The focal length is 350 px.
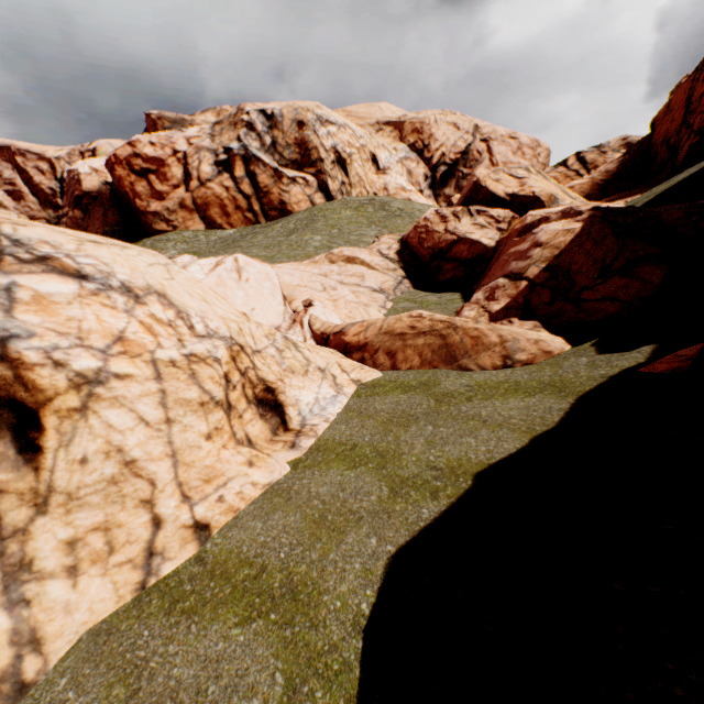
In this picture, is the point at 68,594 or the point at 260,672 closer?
the point at 260,672

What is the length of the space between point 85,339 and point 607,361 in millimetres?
10441

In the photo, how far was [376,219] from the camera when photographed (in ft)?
118

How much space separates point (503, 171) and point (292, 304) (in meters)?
18.0

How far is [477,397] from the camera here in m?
8.38

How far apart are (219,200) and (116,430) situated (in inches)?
1674

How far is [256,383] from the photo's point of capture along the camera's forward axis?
824cm

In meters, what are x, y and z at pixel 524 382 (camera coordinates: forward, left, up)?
(8.52, -4.17, -0.73)

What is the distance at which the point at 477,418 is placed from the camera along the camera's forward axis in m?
7.60

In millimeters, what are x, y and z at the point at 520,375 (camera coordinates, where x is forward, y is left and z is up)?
(8852, -4246, -595)

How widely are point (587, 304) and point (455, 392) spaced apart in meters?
5.89

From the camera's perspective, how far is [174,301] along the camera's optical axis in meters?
7.12

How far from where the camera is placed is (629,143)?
57.8m

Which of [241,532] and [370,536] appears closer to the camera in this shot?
[370,536]

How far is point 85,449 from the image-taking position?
210 inches

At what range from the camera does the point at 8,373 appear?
5000mm

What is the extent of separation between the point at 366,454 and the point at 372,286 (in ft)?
44.6

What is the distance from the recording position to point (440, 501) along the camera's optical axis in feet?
19.1

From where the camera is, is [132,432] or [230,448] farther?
[230,448]

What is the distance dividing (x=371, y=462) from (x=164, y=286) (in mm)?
5496

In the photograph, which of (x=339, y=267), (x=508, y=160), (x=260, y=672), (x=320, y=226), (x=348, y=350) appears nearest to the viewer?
(x=260, y=672)

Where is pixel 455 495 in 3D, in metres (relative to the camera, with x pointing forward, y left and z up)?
(5.84, -1.73, -2.38)

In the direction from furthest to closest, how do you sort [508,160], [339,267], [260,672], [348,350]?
[508,160] → [339,267] → [348,350] → [260,672]
